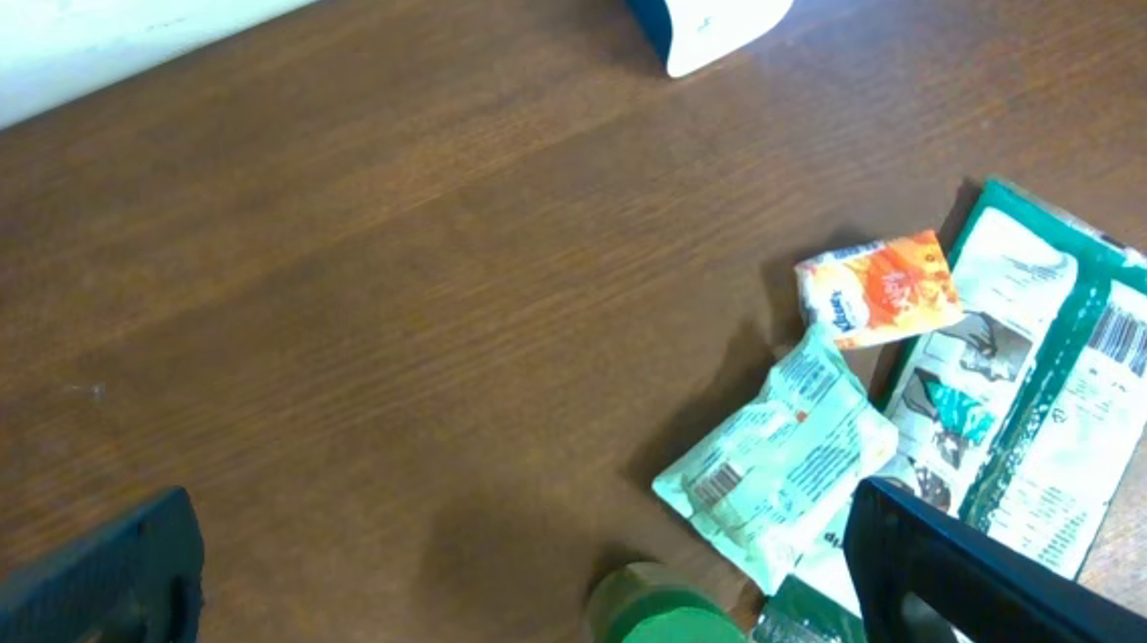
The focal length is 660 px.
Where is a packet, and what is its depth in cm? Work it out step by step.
Location: (761, 482)
Endpoints: (708, 541), (861, 388)
Apparent size = √((861 - 708)² + (541 - 388)²) = 216 px
True size ≈ 11.2 cm
Distance = focal length · true size / apparent size = 660 · 11.2 / 216 = 34.2 cm
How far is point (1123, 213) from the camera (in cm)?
40.1
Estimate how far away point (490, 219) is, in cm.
39.2
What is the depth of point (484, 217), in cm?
39.2
